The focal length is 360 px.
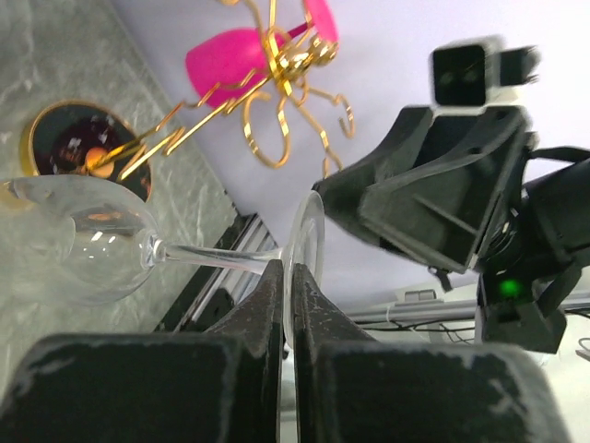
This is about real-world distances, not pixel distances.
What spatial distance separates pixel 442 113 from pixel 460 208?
0.266 feet

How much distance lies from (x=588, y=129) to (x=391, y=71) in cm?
30.2

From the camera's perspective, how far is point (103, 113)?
1.490 ft

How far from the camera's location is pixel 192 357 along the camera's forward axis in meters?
0.033

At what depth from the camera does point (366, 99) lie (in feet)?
1.809

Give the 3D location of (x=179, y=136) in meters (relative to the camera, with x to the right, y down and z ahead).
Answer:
(-0.105, -0.080, 0.330)

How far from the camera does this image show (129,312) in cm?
45.1

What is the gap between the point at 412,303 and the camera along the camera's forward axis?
0.750 meters

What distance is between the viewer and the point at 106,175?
17.27 inches

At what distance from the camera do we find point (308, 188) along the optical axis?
0.673 metres

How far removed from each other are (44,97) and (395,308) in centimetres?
69.2

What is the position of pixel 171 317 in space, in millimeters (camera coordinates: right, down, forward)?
(-173, 132, 505)

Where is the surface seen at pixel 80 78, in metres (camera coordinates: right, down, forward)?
(-0.274, -0.186, 0.458)

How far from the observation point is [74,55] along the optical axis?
456 mm

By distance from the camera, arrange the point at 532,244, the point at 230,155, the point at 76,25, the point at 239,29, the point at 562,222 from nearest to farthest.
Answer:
the point at 562,222 → the point at 532,244 → the point at 239,29 → the point at 76,25 → the point at 230,155

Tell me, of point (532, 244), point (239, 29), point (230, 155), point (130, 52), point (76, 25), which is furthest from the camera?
point (230, 155)

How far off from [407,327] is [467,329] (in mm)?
114

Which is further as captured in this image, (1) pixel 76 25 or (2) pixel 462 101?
(1) pixel 76 25

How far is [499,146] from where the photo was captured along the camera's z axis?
19.7cm

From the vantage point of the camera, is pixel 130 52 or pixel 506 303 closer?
pixel 506 303

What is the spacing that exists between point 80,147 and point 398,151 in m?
0.374

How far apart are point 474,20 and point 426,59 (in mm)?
71

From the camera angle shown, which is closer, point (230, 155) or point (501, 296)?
point (501, 296)
